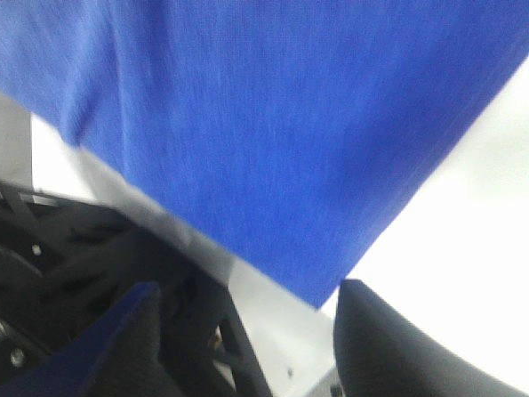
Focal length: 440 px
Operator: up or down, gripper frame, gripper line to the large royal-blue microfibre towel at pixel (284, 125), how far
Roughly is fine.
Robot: up 4 cm
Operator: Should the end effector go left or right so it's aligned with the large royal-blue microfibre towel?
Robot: right
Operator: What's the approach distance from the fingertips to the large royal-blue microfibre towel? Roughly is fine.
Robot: around 7 cm
